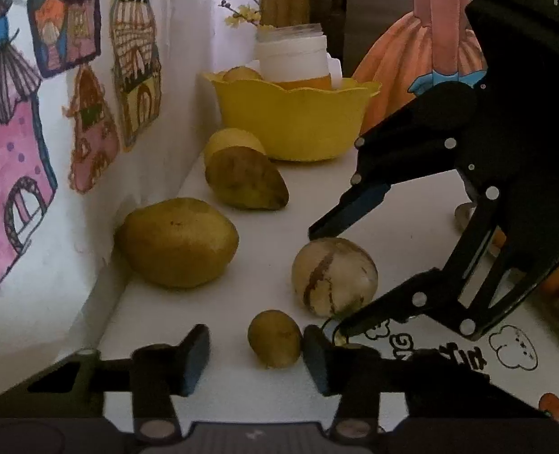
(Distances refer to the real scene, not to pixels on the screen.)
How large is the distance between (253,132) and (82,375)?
1.044 ft

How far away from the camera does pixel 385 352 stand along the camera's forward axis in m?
0.169

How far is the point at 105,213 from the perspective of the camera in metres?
0.159

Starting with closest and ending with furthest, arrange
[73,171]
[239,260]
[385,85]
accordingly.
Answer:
[73,171]
[239,260]
[385,85]

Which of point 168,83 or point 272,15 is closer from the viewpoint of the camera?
point 168,83

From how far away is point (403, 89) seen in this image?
691mm

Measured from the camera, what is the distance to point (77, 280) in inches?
5.22

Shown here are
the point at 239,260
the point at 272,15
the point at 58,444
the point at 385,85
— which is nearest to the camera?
the point at 58,444

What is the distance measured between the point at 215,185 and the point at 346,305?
156mm

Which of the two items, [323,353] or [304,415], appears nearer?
[323,353]

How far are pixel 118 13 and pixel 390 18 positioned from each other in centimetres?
66.4

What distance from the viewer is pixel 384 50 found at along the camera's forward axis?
64.4 cm

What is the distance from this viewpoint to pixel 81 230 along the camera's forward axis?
5.31 inches

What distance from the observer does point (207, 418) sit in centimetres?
12.7

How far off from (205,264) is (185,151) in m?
0.174

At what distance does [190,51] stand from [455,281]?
0.315 metres

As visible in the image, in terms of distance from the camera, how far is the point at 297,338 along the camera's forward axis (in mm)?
151

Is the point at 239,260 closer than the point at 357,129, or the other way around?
the point at 239,260

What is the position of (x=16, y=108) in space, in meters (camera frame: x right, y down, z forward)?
(-0.089, -0.043, 0.083)

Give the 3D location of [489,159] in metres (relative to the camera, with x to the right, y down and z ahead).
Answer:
(0.103, -0.034, 0.138)

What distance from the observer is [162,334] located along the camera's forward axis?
0.165 meters

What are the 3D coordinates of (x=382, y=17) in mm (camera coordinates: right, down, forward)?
(232, -461, 603)

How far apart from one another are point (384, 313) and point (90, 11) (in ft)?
0.677
